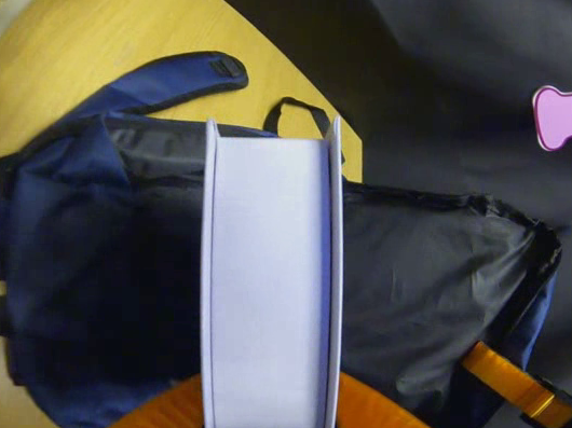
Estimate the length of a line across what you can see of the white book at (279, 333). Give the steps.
True span ≈ 4.1 cm
Endpoints: (201, 332), (340, 335)
Apparent span = √((340 − 201)² + (335 − 332)²) = 139 px
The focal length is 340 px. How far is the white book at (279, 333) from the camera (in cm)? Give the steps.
Depth = focal length × true span / apparent span = 340 × 4.1 / 139 = 10.0 cm
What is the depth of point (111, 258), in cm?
21.3
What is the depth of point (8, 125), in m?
0.179
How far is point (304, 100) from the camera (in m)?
0.474
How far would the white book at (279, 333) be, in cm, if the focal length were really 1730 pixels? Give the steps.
Depth = focal length × true span / apparent span = 1730 × 4.1 / 139 = 51.0 cm
